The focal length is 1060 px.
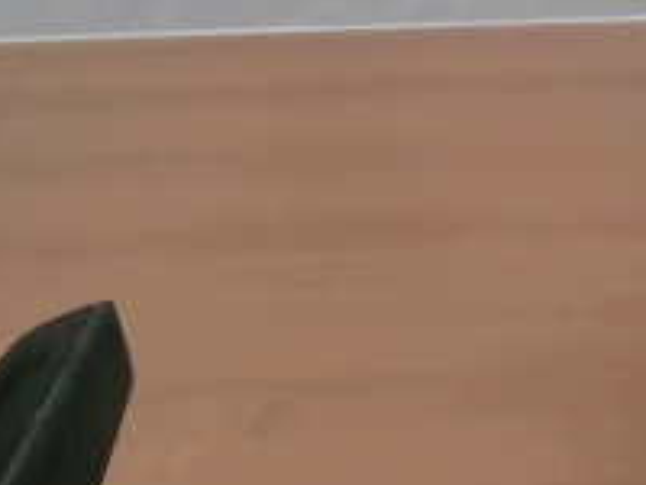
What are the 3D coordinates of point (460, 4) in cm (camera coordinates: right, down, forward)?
(12.0, -20.1, 92.9)

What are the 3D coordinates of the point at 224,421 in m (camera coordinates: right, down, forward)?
(-0.045, 0.085, 0.495)

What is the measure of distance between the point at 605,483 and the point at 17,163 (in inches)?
19.15

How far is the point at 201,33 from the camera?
95.8 cm

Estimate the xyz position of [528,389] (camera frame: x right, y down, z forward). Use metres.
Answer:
(0.099, 0.071, 0.496)

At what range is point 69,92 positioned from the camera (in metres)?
0.866

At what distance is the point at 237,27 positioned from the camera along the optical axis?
3.126ft

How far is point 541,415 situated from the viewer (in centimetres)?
47.8

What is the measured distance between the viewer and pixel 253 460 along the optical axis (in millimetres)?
470

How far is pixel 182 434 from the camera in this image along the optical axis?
0.490m

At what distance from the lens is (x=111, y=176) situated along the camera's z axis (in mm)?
730

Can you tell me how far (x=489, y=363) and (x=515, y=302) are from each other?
0.056m

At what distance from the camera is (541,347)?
523 mm

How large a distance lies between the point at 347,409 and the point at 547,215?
0.214 metres

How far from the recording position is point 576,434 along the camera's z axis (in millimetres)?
465
